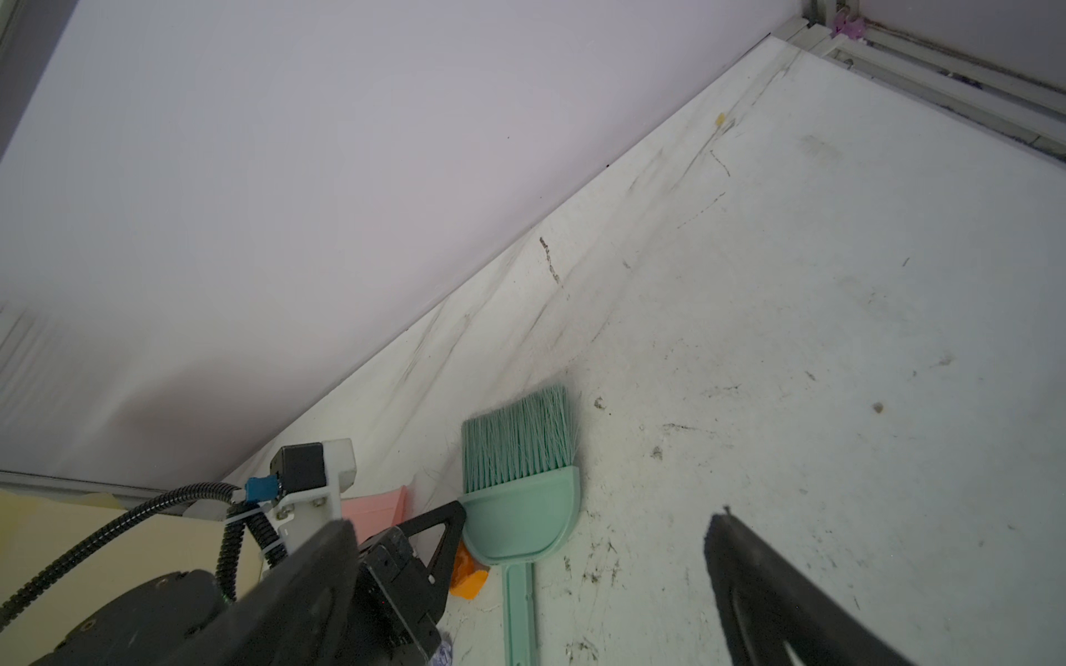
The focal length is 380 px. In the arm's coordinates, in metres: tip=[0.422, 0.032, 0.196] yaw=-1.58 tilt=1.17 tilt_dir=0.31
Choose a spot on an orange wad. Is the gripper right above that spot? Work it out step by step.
Orange wad: pixel (470, 579)
Spot straight below the gripper: (710, 566)
Error right in the image: about -0.174 m
Error up in the image: about -0.002 m
Image right, in the arm's axes = (cos(yaw), sin(yaw)) = (cos(-1.58), sin(-1.58)) = (-0.009, -1.000)
Image up, in the arm's axes = (-sin(yaw), cos(yaw)) = (1.000, -0.009)
Move = error right * image right + error up * image up = -0.174 * (-0.009, -1.000) + (-0.002) * (1.000, -0.009) = (0.000, 0.174) m
Goal = tip + move = (0.422, 0.032) + (0.000, 0.174) = (0.422, 0.206) m
Length of the move = sqrt(0.000^2 + 0.174^2) = 0.174 m
Lined up (within 0.02 m)? 0.174 >= 0.02, so no
